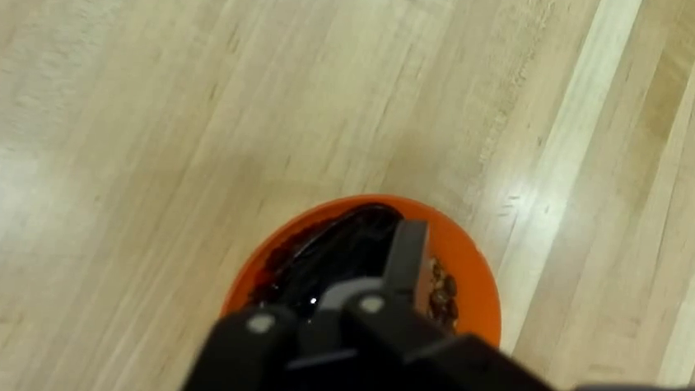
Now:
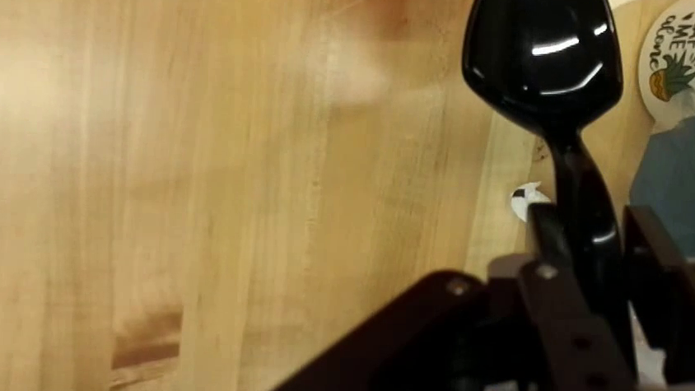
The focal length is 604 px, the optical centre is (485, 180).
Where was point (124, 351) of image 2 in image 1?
out of view
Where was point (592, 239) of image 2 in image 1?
moved
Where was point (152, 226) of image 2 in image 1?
out of view
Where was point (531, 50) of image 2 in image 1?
out of view
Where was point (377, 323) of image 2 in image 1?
on the gripper
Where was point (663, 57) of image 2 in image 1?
out of view
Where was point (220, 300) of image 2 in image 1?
out of view
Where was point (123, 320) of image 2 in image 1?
out of view
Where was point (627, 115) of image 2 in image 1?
out of view
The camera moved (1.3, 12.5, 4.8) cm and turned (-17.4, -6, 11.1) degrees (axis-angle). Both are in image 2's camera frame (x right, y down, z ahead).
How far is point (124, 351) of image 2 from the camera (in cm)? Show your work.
Match in image 1: out of view, so can't triangulate
Estimated depth: about 26.7 cm
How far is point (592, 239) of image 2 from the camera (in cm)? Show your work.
Match in image 1: it moved, so can't triangulate
Estimated depth: about 15.4 cm
